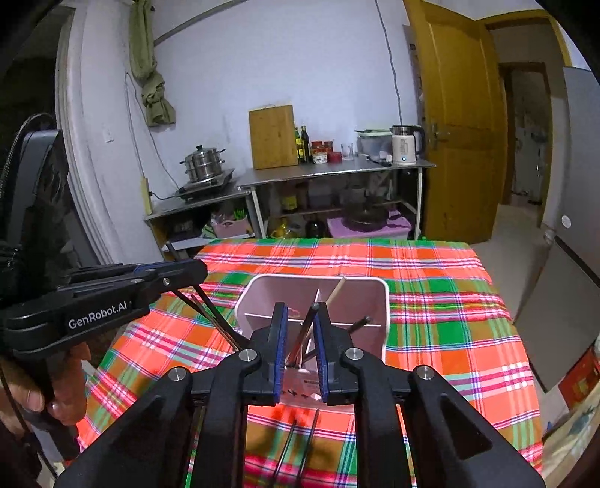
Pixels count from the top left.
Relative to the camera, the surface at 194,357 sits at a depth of 33 centimetres.
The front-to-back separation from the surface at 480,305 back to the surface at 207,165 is 98 centimetres.
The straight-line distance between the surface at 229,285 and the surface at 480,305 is 49 centimetres.
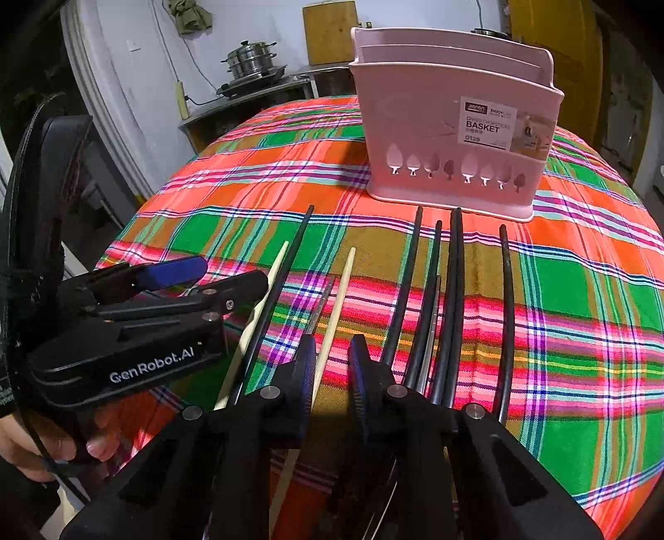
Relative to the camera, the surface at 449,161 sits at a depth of 15 centimetres.
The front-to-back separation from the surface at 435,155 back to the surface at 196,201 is 10 centimetres.
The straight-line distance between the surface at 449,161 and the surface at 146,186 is 138 centimetres.
